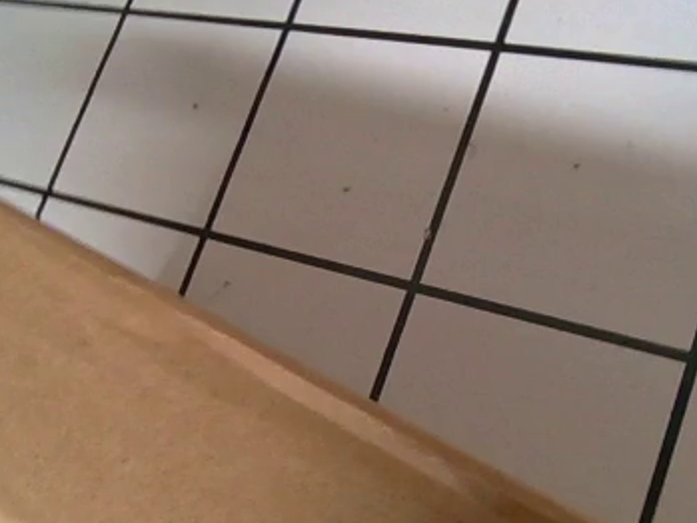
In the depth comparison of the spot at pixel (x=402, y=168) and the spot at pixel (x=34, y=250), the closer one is the spot at pixel (x=34, y=250).
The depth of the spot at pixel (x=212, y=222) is 34.0 cm.
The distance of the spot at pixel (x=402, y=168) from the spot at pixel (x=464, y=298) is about 6.0 cm.
